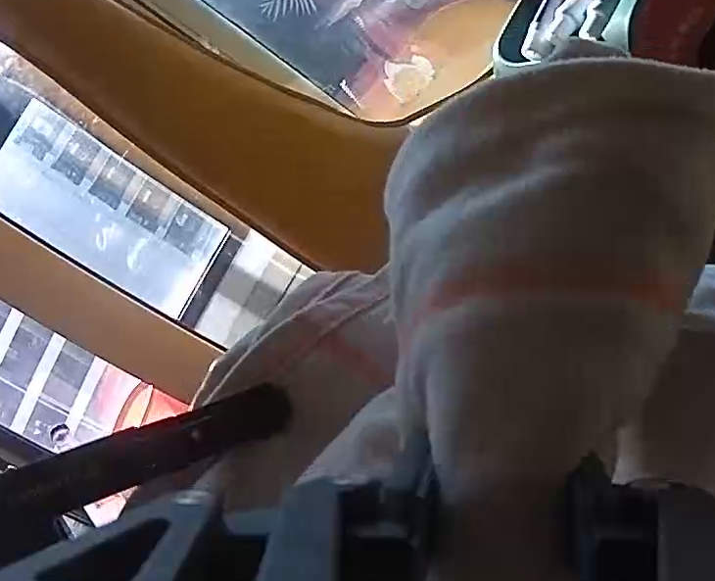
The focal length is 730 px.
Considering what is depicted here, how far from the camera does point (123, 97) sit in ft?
2.35

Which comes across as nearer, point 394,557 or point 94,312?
point 394,557

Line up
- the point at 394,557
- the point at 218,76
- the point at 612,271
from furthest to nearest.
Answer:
the point at 218,76
the point at 612,271
the point at 394,557

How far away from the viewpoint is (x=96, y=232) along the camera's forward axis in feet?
7.54

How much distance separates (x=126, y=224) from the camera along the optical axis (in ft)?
7.67

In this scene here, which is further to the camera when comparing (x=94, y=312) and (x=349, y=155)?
(x=94, y=312)

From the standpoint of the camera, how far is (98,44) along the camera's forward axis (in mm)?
688

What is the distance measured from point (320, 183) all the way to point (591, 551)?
2.391 feet

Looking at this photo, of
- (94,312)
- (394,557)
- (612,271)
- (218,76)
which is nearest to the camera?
(394,557)

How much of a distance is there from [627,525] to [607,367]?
33 millimetres

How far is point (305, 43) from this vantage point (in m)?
1.09

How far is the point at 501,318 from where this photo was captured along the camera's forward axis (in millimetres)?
119

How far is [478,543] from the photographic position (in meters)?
0.11

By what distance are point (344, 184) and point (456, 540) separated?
713mm

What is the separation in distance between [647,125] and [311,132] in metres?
0.69

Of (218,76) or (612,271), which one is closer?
(612,271)

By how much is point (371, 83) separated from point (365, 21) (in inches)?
4.16

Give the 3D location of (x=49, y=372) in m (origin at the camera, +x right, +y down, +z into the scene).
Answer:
(-1.109, 0.287, 2.429)

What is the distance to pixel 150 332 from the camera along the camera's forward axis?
97.2 cm

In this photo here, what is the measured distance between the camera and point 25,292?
2.926 feet

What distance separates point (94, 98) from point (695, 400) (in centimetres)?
68.3

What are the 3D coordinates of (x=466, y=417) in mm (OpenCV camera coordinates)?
(17, 20, 115)

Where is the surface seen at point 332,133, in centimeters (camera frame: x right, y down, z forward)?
(-3.1, -17.2, 79.8)
